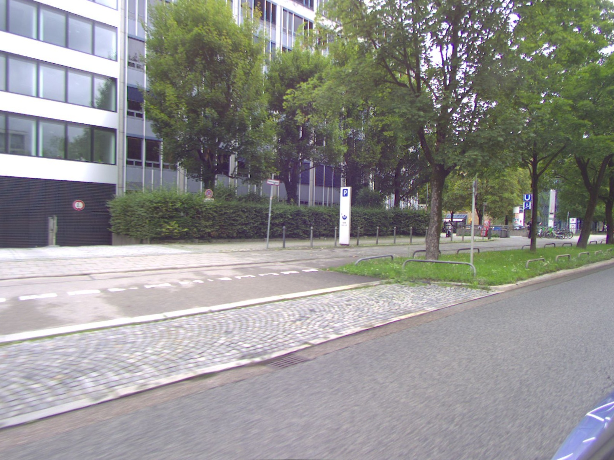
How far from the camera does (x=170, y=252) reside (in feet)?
41.1

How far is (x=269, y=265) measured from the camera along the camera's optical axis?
10.7m

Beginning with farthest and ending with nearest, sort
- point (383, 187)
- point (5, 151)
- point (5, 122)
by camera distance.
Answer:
point (383, 187) > point (5, 151) > point (5, 122)

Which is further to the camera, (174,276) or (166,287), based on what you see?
(174,276)

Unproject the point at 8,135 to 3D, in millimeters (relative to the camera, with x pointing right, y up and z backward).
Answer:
(-19601, 5970, -24240)

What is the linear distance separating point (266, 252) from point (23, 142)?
71.5 ft

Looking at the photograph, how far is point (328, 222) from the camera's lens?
2469 cm

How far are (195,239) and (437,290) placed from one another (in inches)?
509

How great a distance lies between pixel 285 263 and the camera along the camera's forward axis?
11350 millimetres

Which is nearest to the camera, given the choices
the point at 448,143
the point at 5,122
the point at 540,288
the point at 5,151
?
the point at 540,288

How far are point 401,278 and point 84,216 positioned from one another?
2069 cm

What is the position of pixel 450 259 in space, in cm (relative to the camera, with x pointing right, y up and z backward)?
(469, -93, -1265)

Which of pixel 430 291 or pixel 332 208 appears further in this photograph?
pixel 332 208

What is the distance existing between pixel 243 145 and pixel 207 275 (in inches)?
454

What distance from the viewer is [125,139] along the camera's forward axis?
24.2 metres

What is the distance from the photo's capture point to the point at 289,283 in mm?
8596

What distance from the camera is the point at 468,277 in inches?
390

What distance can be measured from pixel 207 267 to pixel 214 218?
9394 millimetres

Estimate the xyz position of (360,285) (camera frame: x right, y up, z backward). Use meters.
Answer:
(1.21, -1.22, -8.77)

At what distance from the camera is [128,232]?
64.0 ft

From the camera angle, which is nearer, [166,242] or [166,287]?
[166,287]

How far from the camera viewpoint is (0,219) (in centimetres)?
2015

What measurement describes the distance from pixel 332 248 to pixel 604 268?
10272mm
